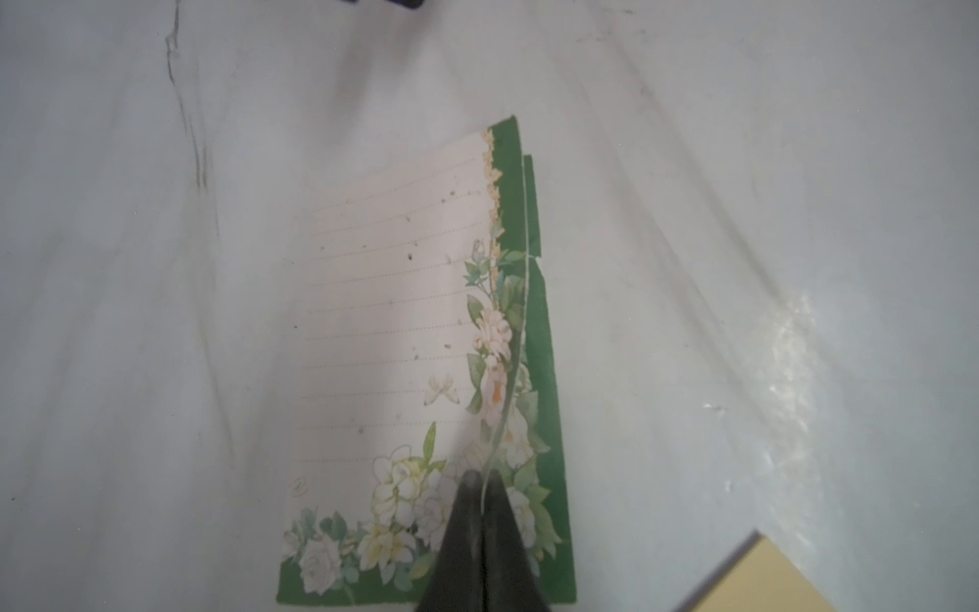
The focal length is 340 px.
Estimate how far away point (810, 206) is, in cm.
9.8
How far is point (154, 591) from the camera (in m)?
0.112
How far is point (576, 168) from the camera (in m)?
0.115
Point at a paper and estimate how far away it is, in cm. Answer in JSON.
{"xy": [423, 349], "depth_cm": 10.9}
